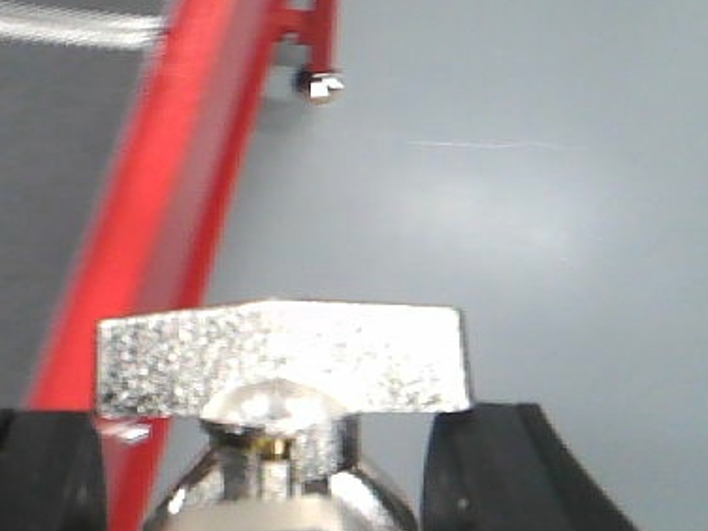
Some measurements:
how far away is pixel (430, 330) from the camera in this shot
[m]
0.13 m.
distance from camera to the pale grey floor @ (609, 168)? [m]
1.54 m.
I need the actual distance from pixel (460, 112) to the pale grey floor @ (609, 168), not the on-screen one. [m]
0.25 m.
How much distance separates the camera from pixel (641, 351)? [m]
1.43 m.
How much distance separates the camera from pixel (466, 142)? [m]
1.56 m.
